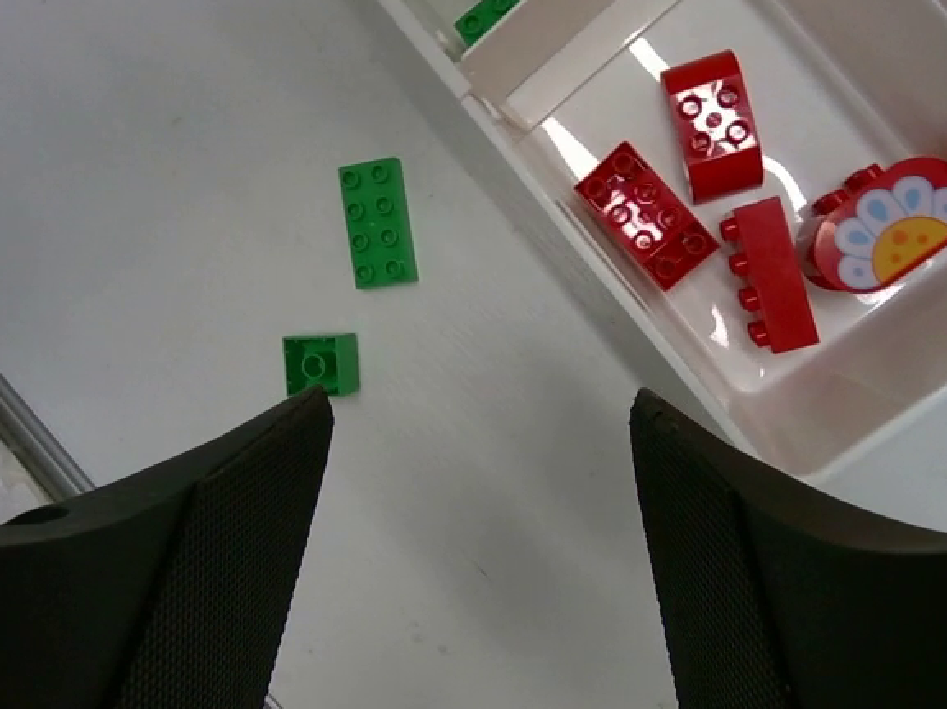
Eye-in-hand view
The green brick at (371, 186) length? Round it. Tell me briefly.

Approximately 6 cm.

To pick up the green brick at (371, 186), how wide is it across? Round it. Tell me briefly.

Looks like 3 cm.

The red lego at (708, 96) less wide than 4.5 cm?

Yes.

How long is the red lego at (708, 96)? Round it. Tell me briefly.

around 6 cm

